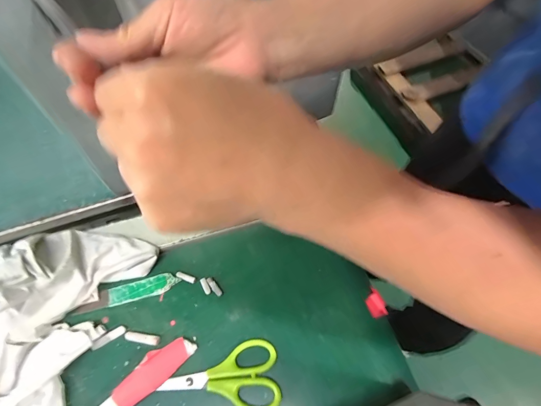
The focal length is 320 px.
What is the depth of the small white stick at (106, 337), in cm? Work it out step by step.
Endpoints: (91, 348), (125, 327)
Real size ≈ 3.9 cm
Size in the image = √((125 − 91)² + (348 − 327)²) = 40 px
Distance from the camera = focal length × real size ÷ size in the image = 320 × 3.9 ÷ 40 = 31.2 cm
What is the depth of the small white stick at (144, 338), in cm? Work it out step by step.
Endpoints: (124, 335), (160, 341)
Real size ≈ 3.6 cm
Size in the image = √((160 − 124)² + (341 − 335)²) = 36 px
Distance from the camera = focal length × real size ÷ size in the image = 320 × 3.6 ÷ 36 = 32.0 cm
